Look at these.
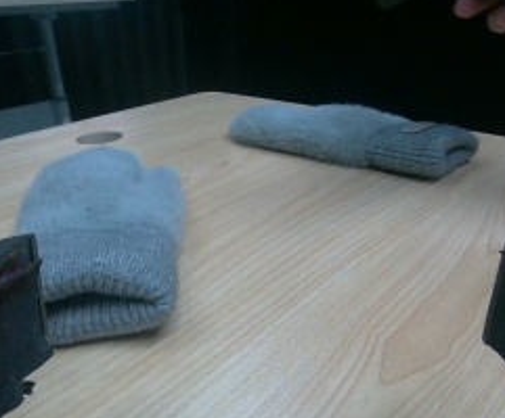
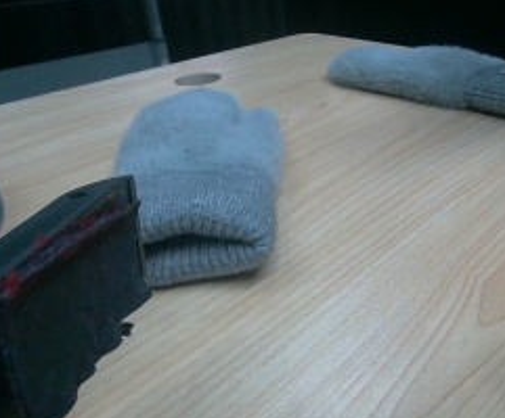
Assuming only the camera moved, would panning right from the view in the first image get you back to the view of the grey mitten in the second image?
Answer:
no
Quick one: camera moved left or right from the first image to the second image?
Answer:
left
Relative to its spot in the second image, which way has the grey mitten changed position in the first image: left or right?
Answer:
left
